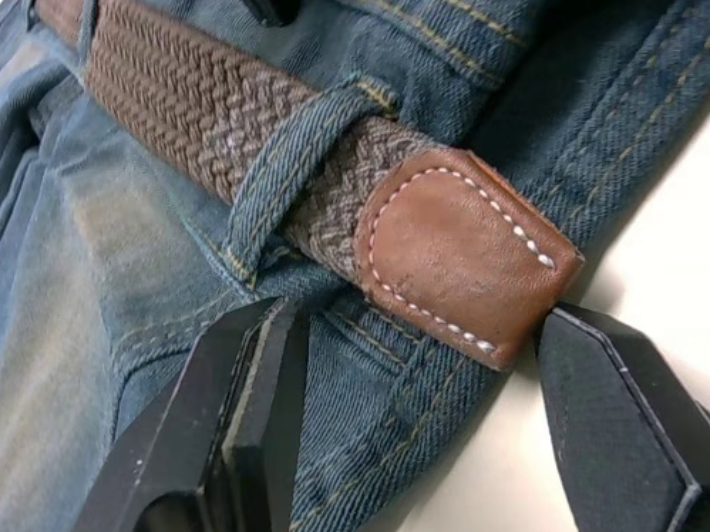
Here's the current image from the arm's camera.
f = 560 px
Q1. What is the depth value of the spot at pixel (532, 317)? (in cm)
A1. 8.7 cm

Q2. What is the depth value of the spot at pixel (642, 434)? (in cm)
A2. 6.0 cm

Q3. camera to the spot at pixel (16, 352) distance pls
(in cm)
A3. 22.2 cm

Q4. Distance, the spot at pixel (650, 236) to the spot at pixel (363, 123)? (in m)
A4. 0.057 m

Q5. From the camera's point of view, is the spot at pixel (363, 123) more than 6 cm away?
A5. yes

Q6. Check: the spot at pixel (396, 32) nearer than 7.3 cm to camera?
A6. no

